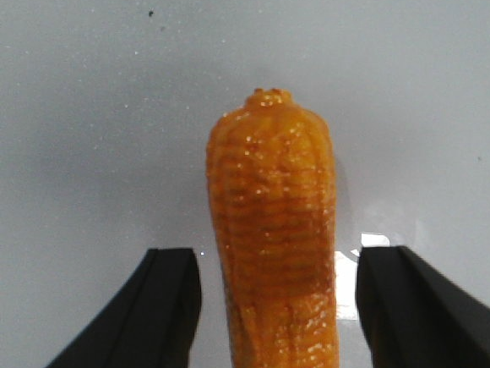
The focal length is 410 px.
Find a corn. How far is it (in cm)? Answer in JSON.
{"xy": [269, 149], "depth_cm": 12.0}
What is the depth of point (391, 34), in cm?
16.4
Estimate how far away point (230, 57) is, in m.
0.17
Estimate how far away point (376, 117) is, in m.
0.17
